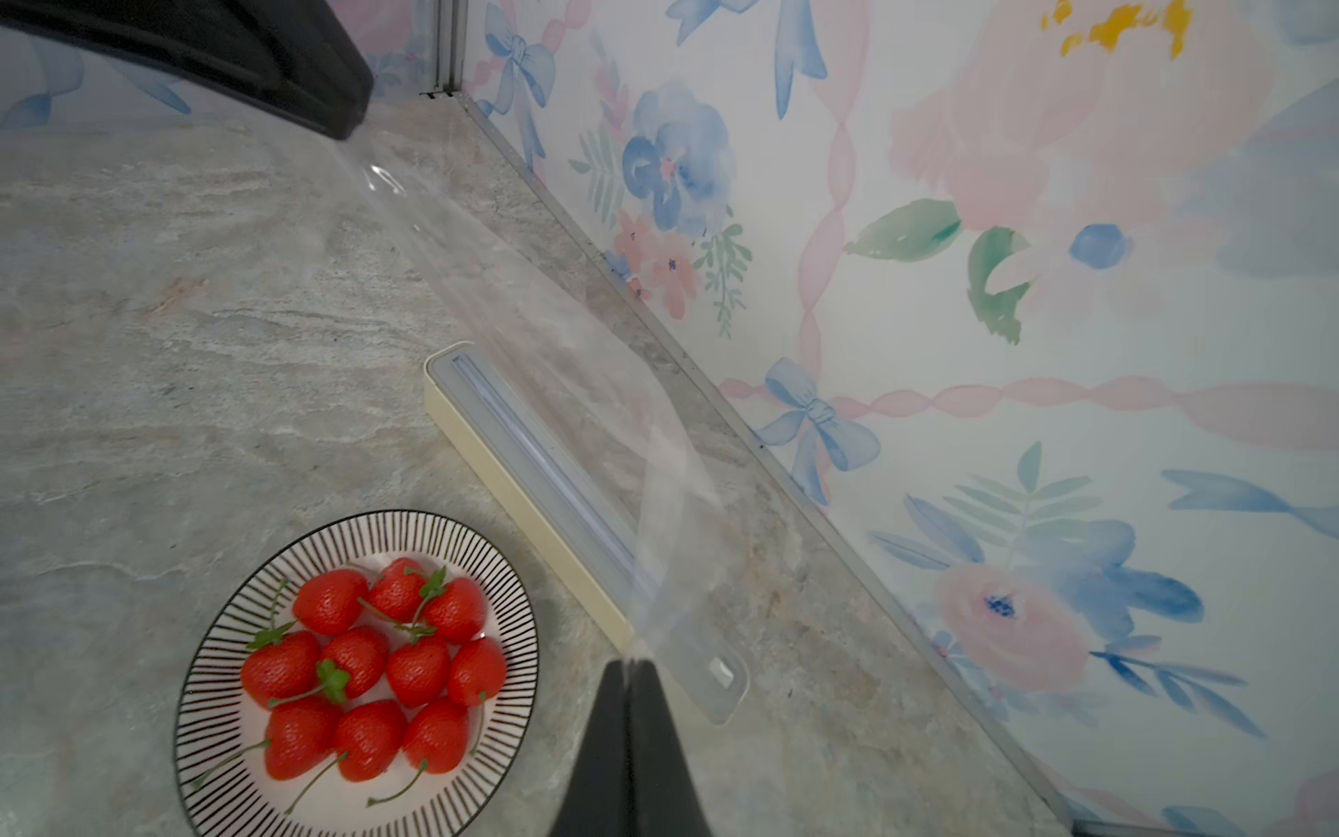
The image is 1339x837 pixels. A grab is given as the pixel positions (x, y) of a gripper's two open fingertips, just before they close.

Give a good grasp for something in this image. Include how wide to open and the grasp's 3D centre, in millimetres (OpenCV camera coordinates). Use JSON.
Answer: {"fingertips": [[607, 382], [642, 345]], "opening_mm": 75, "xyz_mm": [-18, -60, 542]}

